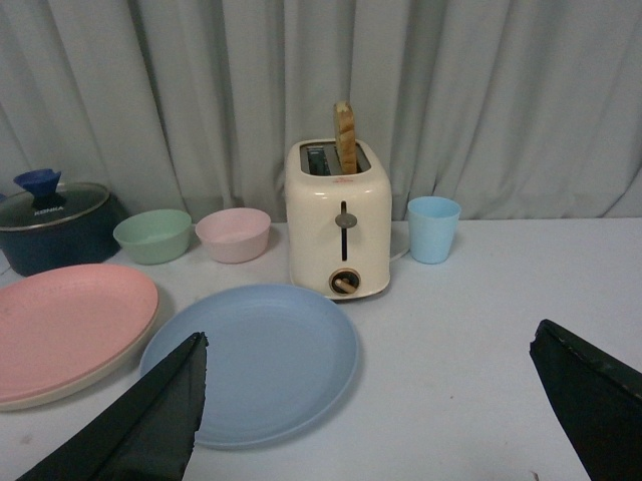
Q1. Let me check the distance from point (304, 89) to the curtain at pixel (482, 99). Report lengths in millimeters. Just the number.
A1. 261

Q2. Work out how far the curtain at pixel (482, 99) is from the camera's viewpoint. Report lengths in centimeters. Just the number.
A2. 58.3

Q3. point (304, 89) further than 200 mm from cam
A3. Yes.

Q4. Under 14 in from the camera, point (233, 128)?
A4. No.

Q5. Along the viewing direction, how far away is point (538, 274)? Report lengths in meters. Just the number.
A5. 0.576

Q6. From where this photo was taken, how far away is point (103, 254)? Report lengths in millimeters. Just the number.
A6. 625

